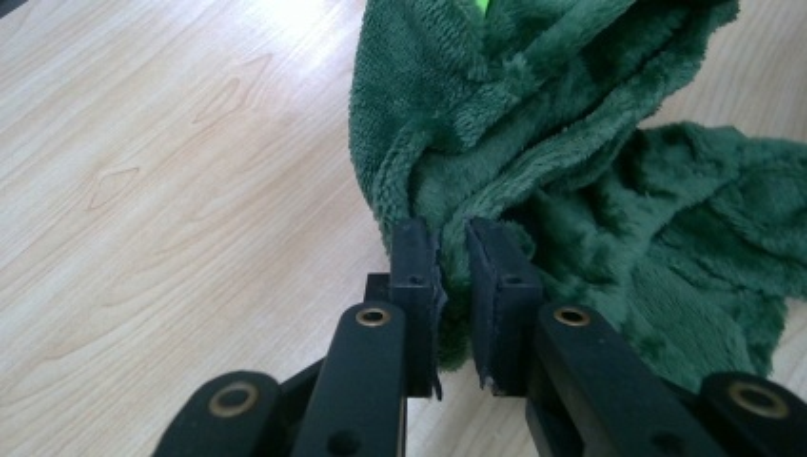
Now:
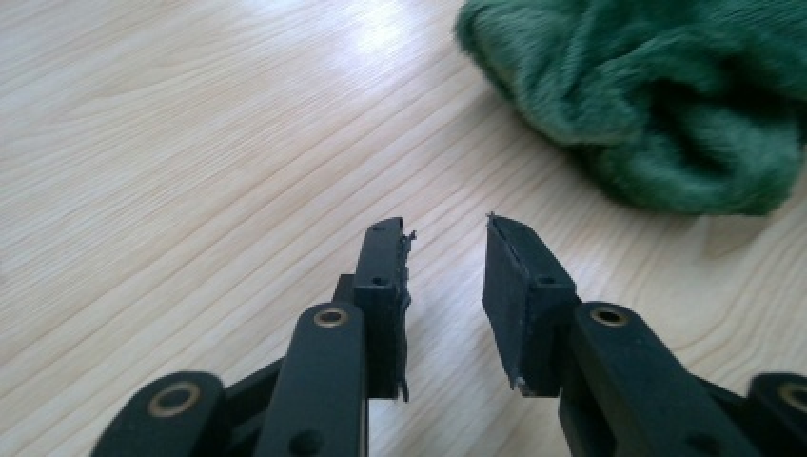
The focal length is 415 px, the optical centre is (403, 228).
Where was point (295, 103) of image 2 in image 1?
[268, 346]
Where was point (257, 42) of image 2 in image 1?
[209, 259]
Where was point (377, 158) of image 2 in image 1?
hidden
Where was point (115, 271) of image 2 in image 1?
out of view
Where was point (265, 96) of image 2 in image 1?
[233, 338]
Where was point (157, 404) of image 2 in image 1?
on the gripper
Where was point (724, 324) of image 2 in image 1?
out of view
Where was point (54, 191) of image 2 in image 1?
out of view
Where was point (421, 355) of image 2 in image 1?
out of view
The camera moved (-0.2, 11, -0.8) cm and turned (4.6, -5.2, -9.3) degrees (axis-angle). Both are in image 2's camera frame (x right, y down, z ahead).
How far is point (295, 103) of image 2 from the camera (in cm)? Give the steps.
Match in image 1: (268, 346)
Lens distortion: small
With the camera's turn undone = (268, 346) rotated by (-4.6, 5.2, 9.3) degrees = (286, 358)
Parallax in y = 358 - 103 = 255 px
Pixels from centre = 358 - 228 = 130 px
Depth = (focal length * move down - pixels from centre * move ahead) / parallax = (415 * 11 - 130 * (-0.8)) / 255 = (4565 - (-104)) / 255 = 4669 / 255 = 18.3 cm
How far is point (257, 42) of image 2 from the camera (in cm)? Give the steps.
Match in image 1: (209, 259)
Lens distortion: small
With the camera's turn undone = (209, 259) rotated by (-4.6, 5.2, 9.3) degrees = (247, 263)
Parallax in y = 263 - 42 = 221 px
Pixels from centre = 263 - 228 = 35 px
Depth = (focal length * move down - pixels from centre * move ahead) / parallax = (415 * 11 - 35 * (-0.8)) / 221 = (4565 - (-28)) / 221 = 4593 / 221 = 20.8 cm
